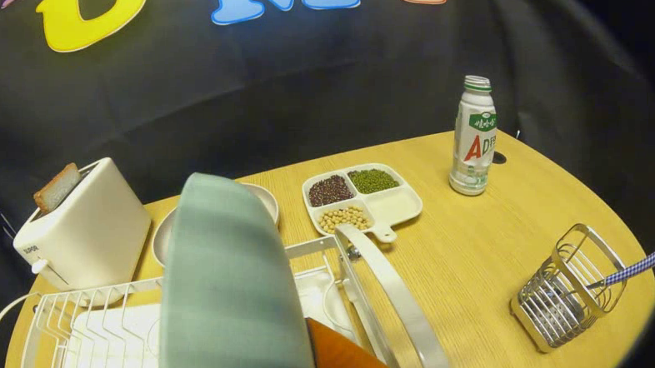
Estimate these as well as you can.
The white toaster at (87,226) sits 0.227 m from the camera.
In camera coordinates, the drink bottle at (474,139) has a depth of 0.353 m.
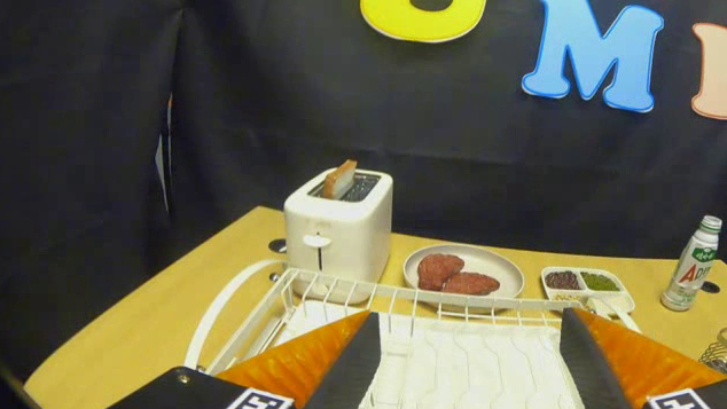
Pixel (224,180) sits 0.922 m from the camera.
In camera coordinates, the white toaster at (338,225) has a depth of 0.469 m.
